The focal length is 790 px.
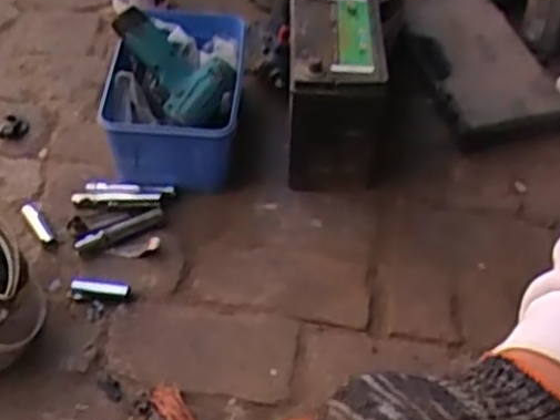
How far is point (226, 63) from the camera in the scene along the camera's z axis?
40.11 inches

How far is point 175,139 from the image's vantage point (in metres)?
0.965

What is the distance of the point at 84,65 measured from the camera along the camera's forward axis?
1147 millimetres

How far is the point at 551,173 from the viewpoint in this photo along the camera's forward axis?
3.982 feet

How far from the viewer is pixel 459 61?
1.238 meters

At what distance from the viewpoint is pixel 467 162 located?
113.9 centimetres

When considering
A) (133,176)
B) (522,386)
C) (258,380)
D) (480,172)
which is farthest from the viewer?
(480,172)

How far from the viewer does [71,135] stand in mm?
1075

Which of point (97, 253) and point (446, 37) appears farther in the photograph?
point (446, 37)

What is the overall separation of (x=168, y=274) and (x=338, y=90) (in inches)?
12.10

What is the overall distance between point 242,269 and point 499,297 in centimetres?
35.0

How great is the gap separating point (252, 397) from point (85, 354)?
198 mm

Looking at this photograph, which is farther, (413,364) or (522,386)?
(413,364)

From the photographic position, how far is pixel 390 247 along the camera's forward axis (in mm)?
1029

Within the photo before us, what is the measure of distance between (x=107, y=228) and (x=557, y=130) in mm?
732

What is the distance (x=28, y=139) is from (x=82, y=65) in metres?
0.141

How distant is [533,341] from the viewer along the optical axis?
316mm

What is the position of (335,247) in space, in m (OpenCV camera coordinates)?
(0.072, 0.049, 1.010)

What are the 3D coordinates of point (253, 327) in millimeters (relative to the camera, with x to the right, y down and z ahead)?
(-31, 141, 945)

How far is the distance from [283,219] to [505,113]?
0.428m

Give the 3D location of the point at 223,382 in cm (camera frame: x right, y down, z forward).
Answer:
(-6.4, 19.8, 90.3)

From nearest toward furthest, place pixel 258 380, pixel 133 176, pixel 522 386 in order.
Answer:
pixel 522 386 → pixel 258 380 → pixel 133 176
